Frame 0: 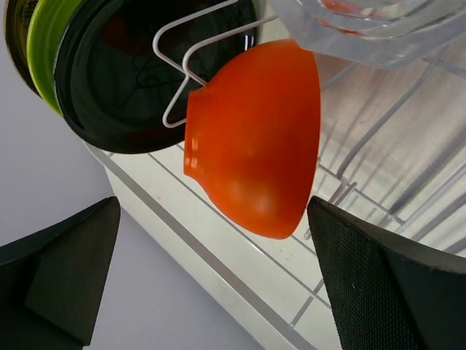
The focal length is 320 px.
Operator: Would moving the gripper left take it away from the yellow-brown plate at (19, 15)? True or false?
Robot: False
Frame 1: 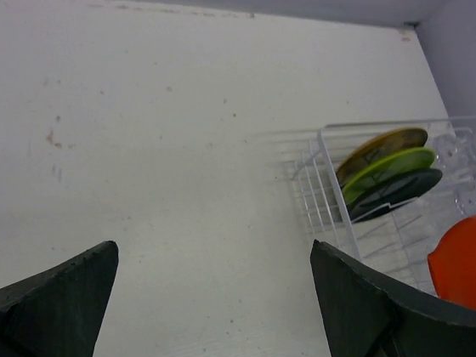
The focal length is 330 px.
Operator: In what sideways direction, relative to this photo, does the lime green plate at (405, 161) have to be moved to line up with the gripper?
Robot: left
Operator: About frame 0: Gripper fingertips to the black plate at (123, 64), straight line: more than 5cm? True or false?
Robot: True
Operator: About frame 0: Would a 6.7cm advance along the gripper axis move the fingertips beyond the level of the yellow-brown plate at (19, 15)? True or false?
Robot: False
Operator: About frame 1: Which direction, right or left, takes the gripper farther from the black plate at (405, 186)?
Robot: left
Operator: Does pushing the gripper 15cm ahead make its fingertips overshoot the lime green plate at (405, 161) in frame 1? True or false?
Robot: False
